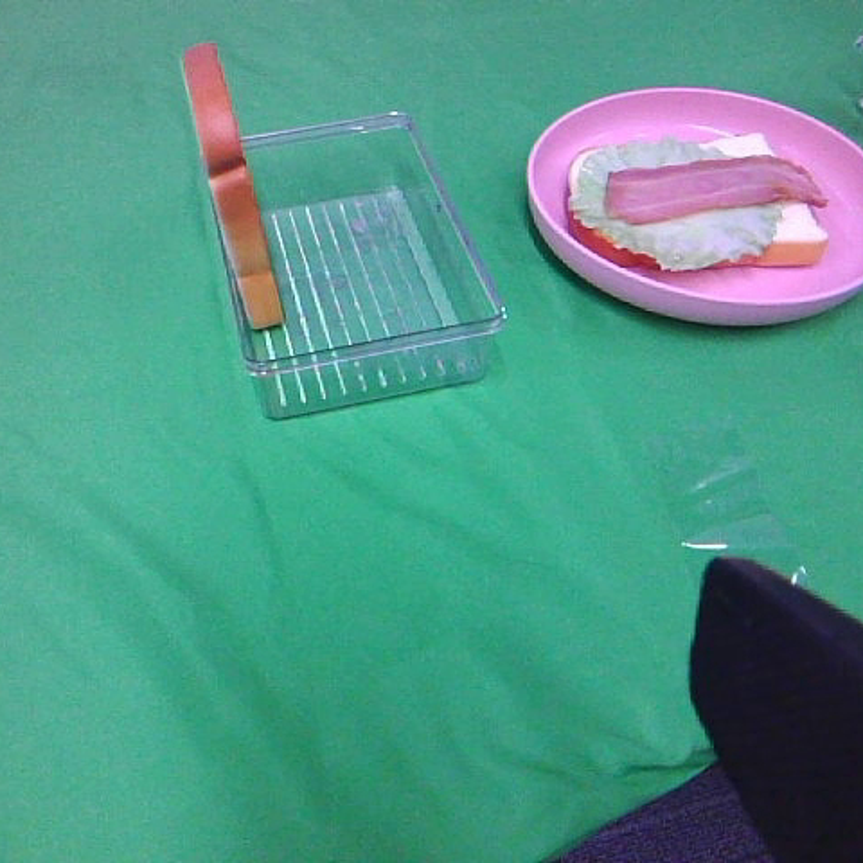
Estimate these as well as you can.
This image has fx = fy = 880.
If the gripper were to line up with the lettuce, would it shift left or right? Right
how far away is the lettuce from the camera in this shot ~497 millimeters
